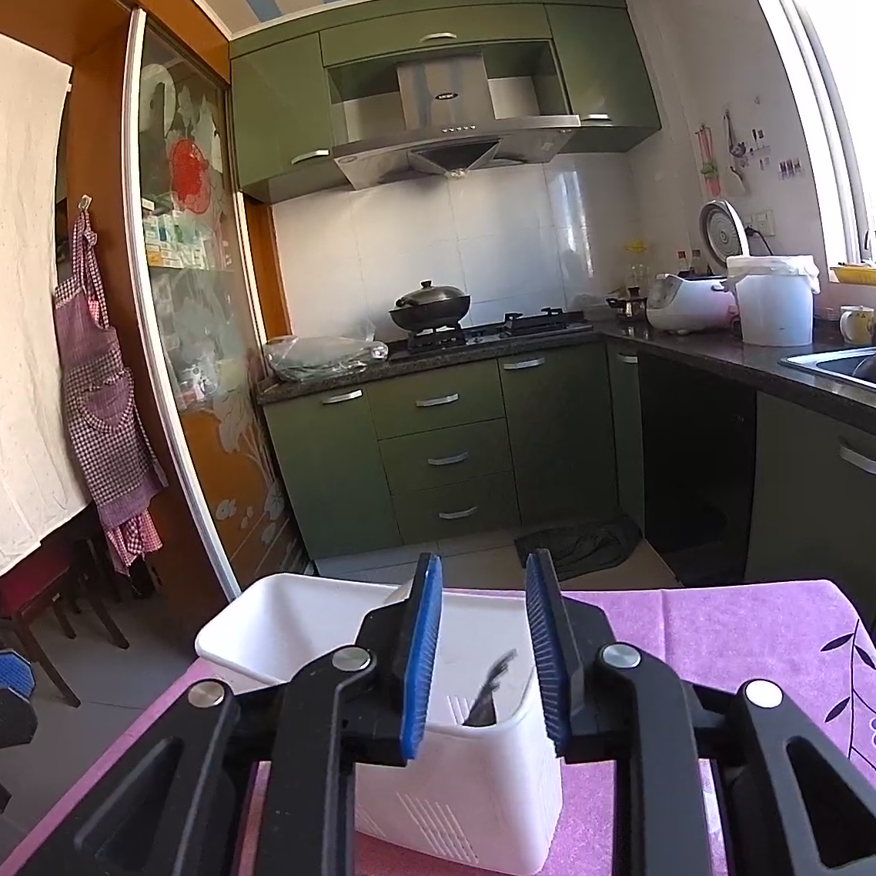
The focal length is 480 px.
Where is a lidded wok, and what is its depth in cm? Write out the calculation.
Location: (429, 305)
Edge pixels: (390, 314), (470, 298)
Apparent span = √((470 - 390)² + (314 - 298)²) = 82 px
Actual span ≈ 31.4 cm
Distance from the camera = focal length · actual span / apparent span = 480 · 31.4 / 82 = 183.8 cm
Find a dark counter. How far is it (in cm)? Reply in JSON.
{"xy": [712, 356], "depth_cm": 94.1}
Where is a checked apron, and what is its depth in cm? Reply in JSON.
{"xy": [105, 402], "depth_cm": 95.9}
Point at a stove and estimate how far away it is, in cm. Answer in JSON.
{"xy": [496, 328], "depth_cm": 181.3}
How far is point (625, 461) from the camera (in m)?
1.717
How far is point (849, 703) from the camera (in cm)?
21.2
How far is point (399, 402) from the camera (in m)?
1.661
